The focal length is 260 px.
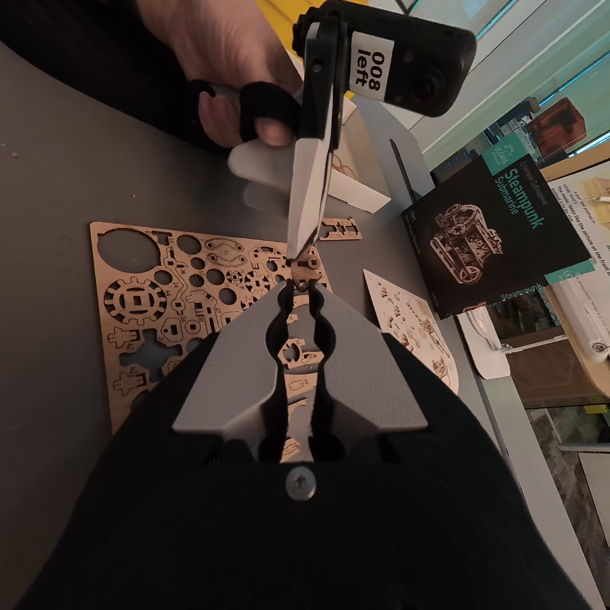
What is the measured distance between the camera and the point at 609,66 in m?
2.83

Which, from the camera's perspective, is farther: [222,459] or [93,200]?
[93,200]

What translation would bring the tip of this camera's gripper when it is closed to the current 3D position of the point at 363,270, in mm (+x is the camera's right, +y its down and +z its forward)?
(72, -28, 154)

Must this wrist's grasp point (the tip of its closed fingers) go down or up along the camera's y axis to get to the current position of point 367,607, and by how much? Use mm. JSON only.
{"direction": "down", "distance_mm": 57}

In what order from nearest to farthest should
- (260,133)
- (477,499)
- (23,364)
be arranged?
(477,499) → (23,364) → (260,133)

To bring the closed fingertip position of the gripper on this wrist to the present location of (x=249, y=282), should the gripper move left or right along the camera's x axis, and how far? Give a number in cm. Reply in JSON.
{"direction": "left", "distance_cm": 4.1}

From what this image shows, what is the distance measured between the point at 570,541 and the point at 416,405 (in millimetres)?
586

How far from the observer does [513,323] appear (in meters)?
2.75

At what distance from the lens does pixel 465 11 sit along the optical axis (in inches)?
88.12

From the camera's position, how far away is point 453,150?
3.00 meters

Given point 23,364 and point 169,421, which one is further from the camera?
point 23,364

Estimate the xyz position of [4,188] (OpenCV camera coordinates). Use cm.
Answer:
(-15.2, -5.9, 13.0)

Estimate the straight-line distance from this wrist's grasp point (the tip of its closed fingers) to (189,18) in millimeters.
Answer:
181

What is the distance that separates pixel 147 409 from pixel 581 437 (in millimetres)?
4982

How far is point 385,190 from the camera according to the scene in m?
0.36

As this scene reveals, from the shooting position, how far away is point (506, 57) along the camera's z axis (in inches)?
93.65

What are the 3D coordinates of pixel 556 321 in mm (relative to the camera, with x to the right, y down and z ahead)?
(2729, 185, 2781)

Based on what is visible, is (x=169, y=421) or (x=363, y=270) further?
(x=363, y=270)

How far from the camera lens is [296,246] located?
14.4cm

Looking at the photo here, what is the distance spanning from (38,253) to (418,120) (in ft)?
12.54

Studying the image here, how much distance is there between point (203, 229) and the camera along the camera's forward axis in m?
0.19

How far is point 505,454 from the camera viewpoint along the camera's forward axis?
0.36m

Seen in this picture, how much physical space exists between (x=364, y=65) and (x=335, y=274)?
0.543 feet

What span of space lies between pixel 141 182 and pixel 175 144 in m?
0.05

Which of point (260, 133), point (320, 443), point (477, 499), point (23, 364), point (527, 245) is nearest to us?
point (477, 499)

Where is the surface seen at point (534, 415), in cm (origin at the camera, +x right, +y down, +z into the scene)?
(239.6, 115.8, 267.6)

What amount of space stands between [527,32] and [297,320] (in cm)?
374.9
